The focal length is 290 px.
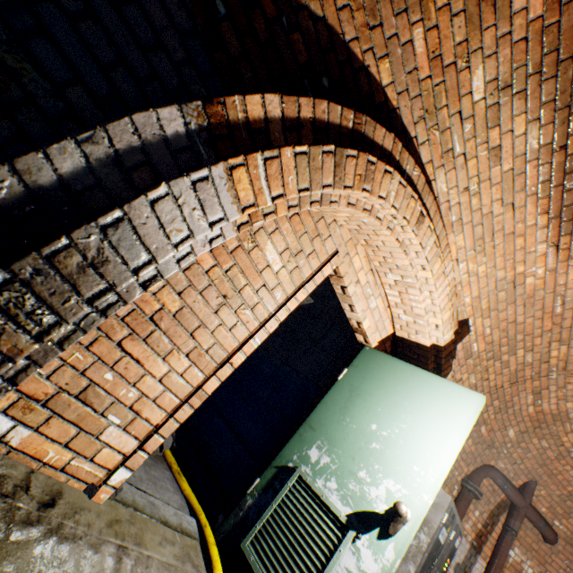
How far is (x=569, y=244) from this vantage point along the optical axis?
2.73 metres

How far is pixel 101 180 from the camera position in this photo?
94cm

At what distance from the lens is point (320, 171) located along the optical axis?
1422 millimetres

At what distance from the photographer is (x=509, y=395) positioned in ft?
13.6

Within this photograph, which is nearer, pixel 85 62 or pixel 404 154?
pixel 85 62

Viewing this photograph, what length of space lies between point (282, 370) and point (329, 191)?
2.64 metres

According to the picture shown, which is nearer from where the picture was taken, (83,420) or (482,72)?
(83,420)

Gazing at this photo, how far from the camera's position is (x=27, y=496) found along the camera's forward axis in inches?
47.6

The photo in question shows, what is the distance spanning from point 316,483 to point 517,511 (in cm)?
489

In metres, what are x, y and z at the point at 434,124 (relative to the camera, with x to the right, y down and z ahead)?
(1.09, -1.19, 2.10)

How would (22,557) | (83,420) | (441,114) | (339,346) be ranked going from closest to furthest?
1. (22,557)
2. (83,420)
3. (441,114)
4. (339,346)

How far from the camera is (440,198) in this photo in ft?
7.87

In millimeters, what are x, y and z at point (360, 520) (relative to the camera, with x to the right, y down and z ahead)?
(481, 1526, 1867)

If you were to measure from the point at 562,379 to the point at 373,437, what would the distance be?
3475 millimetres

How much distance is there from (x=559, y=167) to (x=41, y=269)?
345 centimetres

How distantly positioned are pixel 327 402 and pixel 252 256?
159 cm

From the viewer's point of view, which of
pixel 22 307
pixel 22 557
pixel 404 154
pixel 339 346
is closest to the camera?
pixel 22 307

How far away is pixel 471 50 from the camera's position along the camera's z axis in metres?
1.92

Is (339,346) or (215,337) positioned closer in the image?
(215,337)

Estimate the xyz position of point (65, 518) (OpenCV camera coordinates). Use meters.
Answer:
(-0.99, 1.04, 1.28)

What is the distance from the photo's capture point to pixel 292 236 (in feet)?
6.64

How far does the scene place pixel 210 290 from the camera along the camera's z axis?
5.68 ft

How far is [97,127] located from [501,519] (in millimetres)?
7435
